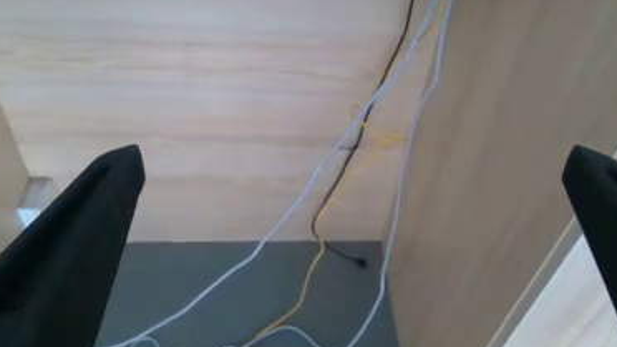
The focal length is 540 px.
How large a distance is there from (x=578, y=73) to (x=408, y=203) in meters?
0.56

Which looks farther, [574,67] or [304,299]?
[304,299]

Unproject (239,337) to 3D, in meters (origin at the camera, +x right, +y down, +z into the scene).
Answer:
(-0.136, 0.334, 1.131)

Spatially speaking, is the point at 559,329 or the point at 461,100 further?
the point at 461,100

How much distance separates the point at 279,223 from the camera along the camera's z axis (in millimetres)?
1249

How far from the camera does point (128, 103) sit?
3.319 feet

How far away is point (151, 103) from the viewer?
1.01 metres

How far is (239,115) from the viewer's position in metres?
1.04

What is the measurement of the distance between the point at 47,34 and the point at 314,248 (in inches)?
26.94

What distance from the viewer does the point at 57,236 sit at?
0.10 metres

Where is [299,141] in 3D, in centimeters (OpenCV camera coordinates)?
(-1.5, -5.8, 109.2)

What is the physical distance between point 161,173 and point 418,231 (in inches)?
20.45

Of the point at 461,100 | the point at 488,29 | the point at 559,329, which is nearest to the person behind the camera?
the point at 559,329

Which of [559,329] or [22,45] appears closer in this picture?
[559,329]

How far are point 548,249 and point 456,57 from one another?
374 millimetres

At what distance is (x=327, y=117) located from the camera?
1051mm

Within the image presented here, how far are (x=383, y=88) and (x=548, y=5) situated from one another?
1.327 ft

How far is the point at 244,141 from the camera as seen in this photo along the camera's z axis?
108.7 centimetres

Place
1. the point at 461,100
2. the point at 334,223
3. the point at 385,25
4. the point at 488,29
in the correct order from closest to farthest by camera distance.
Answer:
1. the point at 488,29
2. the point at 461,100
3. the point at 385,25
4. the point at 334,223

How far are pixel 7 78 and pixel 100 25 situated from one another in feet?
0.67

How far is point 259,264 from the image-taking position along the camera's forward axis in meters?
1.24

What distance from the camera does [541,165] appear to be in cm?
61.6

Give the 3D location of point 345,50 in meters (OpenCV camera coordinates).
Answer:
(0.065, -0.205, 0.955)
